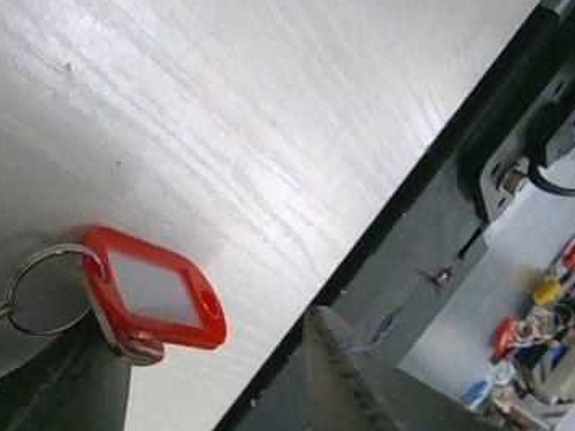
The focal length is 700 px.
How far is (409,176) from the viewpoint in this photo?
26.1 cm

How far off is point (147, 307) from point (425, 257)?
0.194m

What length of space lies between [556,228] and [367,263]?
28.8 centimetres

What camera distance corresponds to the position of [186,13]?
117 mm

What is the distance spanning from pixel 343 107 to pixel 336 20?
0.091ft

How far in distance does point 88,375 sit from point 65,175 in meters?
0.034

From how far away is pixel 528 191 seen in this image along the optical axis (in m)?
0.374

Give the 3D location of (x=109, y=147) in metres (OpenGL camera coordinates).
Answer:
(-0.031, 0.012, -0.120)

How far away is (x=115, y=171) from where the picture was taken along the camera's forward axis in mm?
125

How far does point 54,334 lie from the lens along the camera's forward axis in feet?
0.429

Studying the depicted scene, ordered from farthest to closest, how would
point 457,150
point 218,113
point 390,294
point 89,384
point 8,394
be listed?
point 390,294, point 457,150, point 218,113, point 89,384, point 8,394

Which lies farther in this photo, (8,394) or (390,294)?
(390,294)

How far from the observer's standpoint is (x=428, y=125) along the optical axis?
22.2 cm

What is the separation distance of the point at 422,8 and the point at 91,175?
0.325ft

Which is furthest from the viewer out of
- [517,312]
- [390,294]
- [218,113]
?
[517,312]

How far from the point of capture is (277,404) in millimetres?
270

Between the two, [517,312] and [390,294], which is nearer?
[390,294]

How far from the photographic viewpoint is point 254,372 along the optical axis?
0.228m

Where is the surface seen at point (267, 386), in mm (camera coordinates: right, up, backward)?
(-8, -62, -253)

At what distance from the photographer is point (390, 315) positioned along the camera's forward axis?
31.1 cm

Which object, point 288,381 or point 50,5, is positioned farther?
point 288,381

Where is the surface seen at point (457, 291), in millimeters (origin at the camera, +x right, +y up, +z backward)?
(90, -41, -384)

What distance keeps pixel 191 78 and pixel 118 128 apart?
17mm
